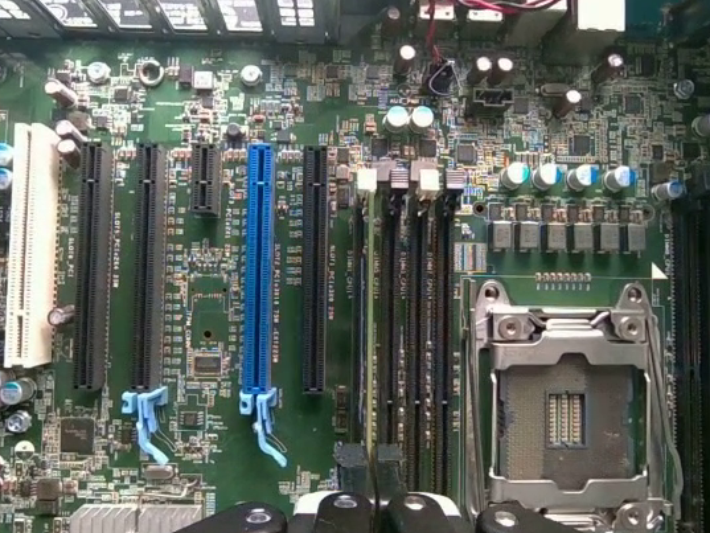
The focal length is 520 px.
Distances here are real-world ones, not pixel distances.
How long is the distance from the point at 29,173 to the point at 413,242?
0.462 feet

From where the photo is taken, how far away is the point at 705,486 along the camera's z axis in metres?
0.199

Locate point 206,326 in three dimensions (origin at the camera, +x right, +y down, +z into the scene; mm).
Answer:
(-56, 22, 195)

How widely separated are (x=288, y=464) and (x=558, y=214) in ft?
0.460

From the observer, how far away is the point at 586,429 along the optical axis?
0.198 metres

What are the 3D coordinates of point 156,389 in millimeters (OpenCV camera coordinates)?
(-72, 45, 187)

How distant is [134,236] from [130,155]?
0.102 feet

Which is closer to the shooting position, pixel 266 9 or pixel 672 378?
pixel 266 9

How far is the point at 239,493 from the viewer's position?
192 millimetres

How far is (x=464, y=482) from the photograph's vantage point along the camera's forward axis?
0.195 metres

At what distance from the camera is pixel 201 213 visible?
7.44 inches

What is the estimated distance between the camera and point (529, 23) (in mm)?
188

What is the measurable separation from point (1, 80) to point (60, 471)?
0.492 feet

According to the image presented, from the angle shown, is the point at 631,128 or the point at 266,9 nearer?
the point at 266,9

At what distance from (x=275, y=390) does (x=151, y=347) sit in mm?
48

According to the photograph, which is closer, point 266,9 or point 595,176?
point 266,9

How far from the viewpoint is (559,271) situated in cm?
20.3

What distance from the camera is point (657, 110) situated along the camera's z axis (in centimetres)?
20.8

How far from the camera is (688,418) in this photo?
0.200m

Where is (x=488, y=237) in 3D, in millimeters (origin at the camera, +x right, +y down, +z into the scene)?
(51, -11, 201)

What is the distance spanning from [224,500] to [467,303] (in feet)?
0.384
